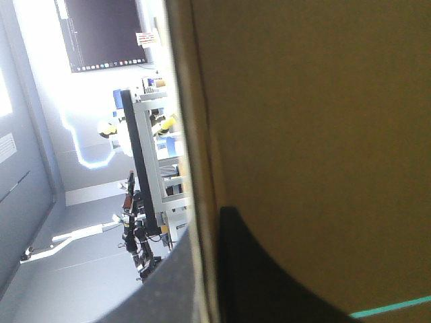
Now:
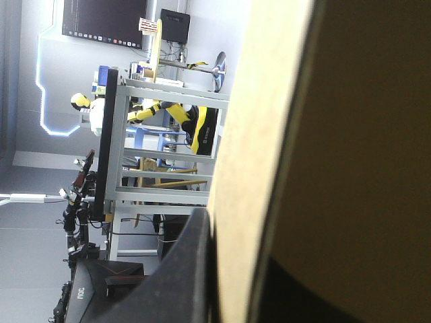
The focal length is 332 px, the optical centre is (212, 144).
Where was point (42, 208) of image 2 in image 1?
[103, 238]
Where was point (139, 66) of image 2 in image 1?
[149, 80]
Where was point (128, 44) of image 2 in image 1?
[134, 61]
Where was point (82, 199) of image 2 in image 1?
[135, 219]
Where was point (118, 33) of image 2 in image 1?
[122, 55]
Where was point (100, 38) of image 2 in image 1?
[106, 64]
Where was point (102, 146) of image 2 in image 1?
[137, 164]
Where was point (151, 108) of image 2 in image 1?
[173, 114]
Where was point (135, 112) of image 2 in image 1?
[159, 123]
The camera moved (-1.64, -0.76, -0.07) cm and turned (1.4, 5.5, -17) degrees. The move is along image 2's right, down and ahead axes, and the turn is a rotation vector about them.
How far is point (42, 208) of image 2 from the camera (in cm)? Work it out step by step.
Match in image 1: (103, 238)
Lens distortion: small
Corrected for the turn = (103, 238) rotated by (-1.4, -5.5, 17) degrees = (41, 208)
Parallax in x = 41 - 42 = -1 px, too small to triangulate
Estimated depth ≈ 415.0 cm
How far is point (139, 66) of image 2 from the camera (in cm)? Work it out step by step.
Match in image 1: (149, 80)
Lens distortion: small
Corrected for the turn = (149, 80) rotated by (-1.4, -5.5, 17) degrees = (137, 66)
Parallax in x = 137 - 139 = -2 px, too small to triangulate
Estimated depth ≈ 362.2 cm
